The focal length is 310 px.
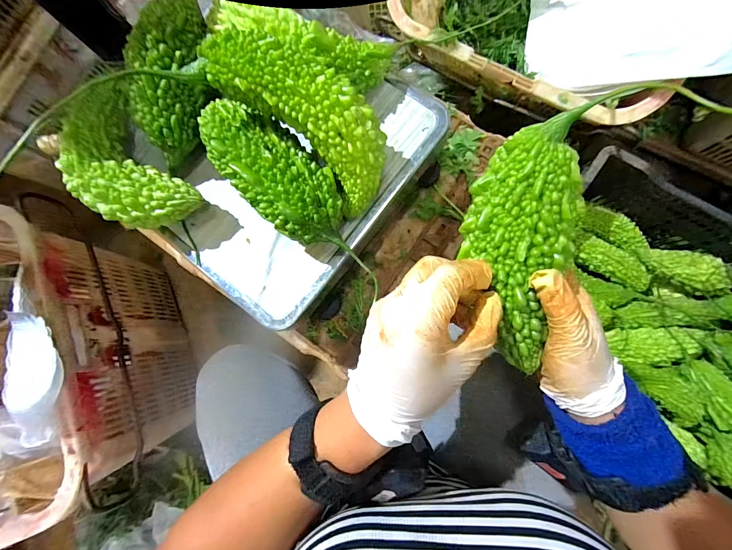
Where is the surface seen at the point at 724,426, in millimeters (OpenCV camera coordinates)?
(597, 253, 523)

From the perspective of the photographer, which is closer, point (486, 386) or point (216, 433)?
point (486, 386)

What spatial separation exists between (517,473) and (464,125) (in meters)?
0.425

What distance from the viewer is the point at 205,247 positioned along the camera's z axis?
1.122 ft

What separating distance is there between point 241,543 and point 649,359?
0.712 metres

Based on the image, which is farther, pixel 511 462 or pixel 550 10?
pixel 550 10

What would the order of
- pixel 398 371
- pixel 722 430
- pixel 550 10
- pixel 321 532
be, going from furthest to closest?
pixel 550 10 → pixel 722 430 → pixel 321 532 → pixel 398 371

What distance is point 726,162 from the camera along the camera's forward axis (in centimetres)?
58.6

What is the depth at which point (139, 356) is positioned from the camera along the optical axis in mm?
589

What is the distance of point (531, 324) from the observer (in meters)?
0.228

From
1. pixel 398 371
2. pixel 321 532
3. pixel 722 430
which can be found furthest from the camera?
pixel 722 430

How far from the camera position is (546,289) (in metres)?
0.204

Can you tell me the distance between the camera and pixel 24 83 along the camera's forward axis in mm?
534

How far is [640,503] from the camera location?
23.9 centimetres

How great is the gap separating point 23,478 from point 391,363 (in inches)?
21.02

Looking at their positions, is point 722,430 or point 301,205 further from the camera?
point 722,430

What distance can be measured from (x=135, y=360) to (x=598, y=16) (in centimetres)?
106.0

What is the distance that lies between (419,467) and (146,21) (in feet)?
1.504

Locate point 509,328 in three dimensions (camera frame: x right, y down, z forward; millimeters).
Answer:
(107, 40, 234)

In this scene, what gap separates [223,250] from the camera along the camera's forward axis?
337mm

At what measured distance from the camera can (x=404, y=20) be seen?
1.720 ft

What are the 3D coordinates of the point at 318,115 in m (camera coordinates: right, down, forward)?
(-0.038, -0.128, 0.251)

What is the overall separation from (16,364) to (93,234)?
1.572ft
